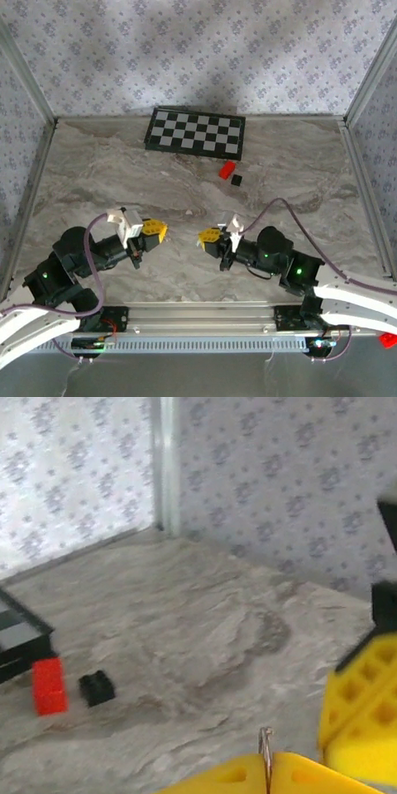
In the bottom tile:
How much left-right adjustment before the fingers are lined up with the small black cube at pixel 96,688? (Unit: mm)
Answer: left 186
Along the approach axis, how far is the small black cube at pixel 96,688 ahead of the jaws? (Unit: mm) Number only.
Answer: 344
